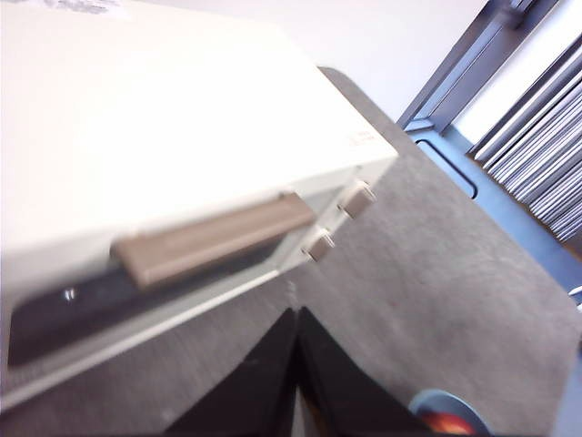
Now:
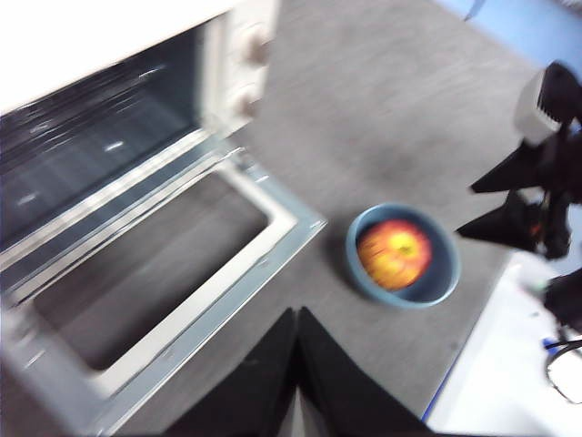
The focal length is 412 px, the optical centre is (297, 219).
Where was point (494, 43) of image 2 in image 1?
[511, 240]
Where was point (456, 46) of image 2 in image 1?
[481, 235]
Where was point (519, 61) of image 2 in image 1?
[533, 263]
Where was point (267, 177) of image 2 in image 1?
hidden
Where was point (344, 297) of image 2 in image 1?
out of view
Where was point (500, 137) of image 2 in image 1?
[524, 334]
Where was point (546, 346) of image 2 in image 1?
out of view
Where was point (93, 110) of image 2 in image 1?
hidden
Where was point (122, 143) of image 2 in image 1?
hidden
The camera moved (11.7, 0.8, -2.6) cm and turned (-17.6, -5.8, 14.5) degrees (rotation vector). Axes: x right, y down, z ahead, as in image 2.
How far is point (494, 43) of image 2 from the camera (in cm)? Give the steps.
Match in image 1: (511, 240)
Lens distortion: small
Without the rotation = (511, 240) rotated by (17.6, 5.8, -14.5) degrees = (562, 42)
Disparity in x = 562 − 494 = 68 px
Pixels from centre = 562 − 297 = 265 px
Depth = (focal length × move right − pixels from centre × move ahead) ÷ disparity = (412 × 11.7 − 265 × (-2.6)) ÷ 68 = (4820.4 − (-689)) ÷ 68 = 5509.4 ÷ 68 = 81.0 cm
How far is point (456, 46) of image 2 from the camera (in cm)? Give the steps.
Match in image 1: (481, 235)
Lens distortion: small
Without the rotation = (481, 235) rotated by (17.6, 5.8, -14.5) degrees = (526, 45)
Disparity in x = 526 − 456 = 70 px
Pixels from centre = 526 − 297 = 229 px
Depth = (focal length × move right − pixels from centre × move ahead) ÷ disparity = (412 × 11.7 − 229 × (-2.6)) ÷ 70 = (4820.4 − (-595.4)) ÷ 70 = 5415.8 ÷ 70 = 77.4 cm
